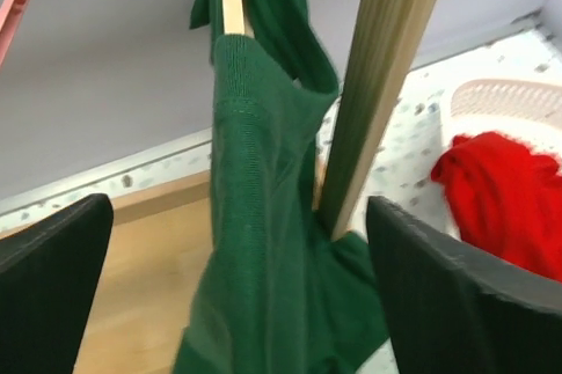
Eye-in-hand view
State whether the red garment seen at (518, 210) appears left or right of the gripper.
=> right
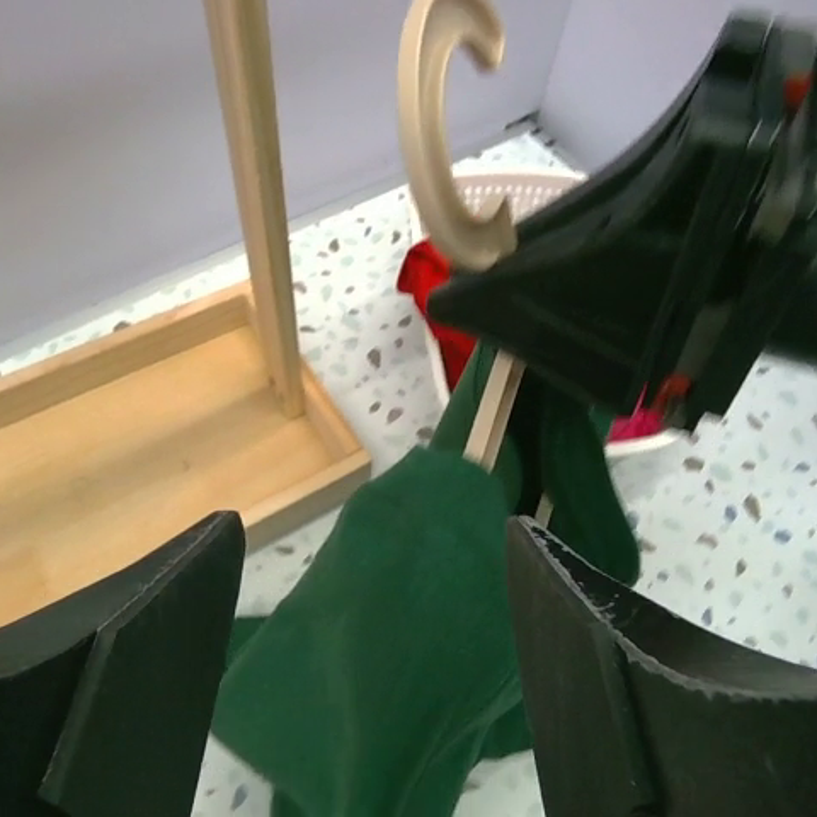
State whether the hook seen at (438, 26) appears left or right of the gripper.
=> right
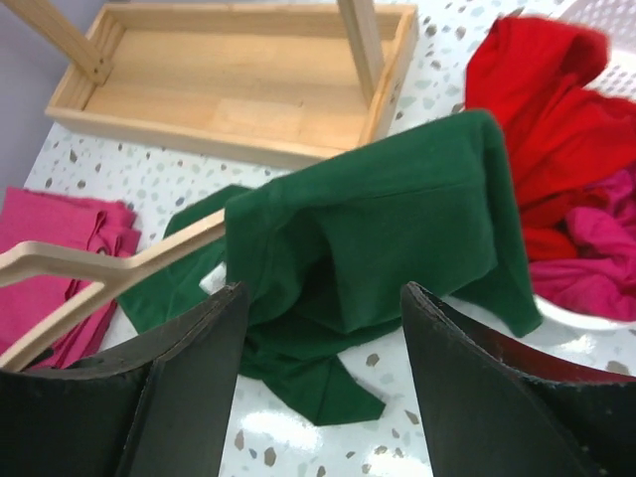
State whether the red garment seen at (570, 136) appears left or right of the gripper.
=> right
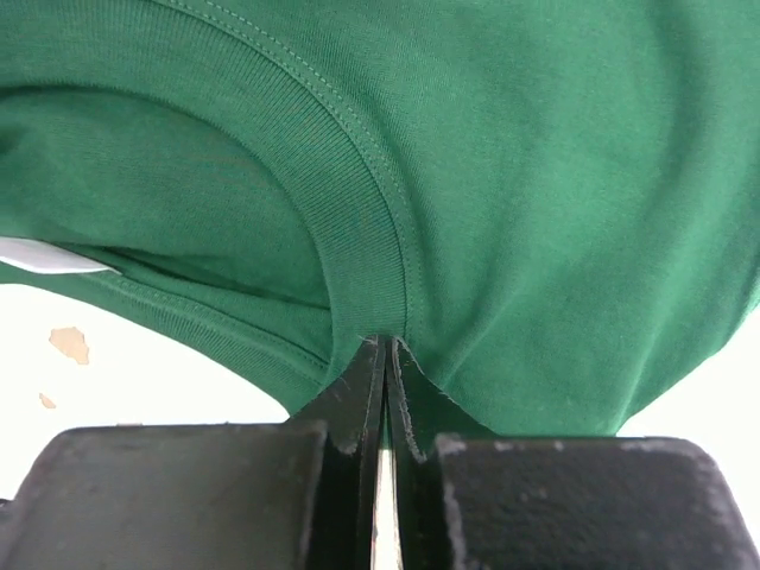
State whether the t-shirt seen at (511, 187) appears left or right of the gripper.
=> right
